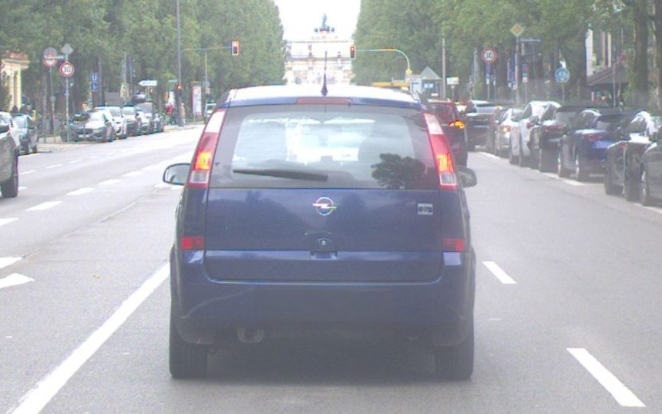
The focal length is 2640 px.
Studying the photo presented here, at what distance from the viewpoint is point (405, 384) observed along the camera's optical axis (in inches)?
566

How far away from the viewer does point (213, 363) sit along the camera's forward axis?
13784 mm

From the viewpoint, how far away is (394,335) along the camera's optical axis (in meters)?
13.5

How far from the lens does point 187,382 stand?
1392cm

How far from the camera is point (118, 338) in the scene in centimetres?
1679

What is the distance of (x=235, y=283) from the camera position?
13536mm

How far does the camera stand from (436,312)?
13.5 meters

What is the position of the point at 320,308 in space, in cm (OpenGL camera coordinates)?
(-5, -52, -1353)

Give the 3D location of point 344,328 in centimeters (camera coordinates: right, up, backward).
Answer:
(7, -62, -1353)

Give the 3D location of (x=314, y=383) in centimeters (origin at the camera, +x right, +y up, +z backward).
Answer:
(-8, -94, -1418)

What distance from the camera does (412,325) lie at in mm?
13561

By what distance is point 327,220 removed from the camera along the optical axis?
1348 cm

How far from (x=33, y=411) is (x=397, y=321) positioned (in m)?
1.92

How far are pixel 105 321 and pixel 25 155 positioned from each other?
24.4 metres
